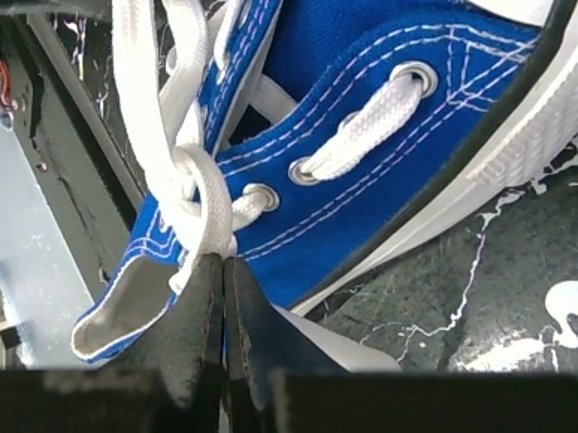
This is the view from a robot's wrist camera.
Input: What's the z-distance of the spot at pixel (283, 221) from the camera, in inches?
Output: Depth: 6.1 inches.
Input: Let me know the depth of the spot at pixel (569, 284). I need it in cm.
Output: 15.5 centimeters or so.
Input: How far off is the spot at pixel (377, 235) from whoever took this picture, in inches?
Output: The camera is 6.5 inches from the spot at pixel (377, 235).
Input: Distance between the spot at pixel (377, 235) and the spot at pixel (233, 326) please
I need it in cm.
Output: That's roughly 7.7 centimeters.
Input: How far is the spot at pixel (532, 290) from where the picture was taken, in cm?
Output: Approximately 16.4 centimeters.
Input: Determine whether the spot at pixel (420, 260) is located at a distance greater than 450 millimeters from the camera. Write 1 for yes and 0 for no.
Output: 0
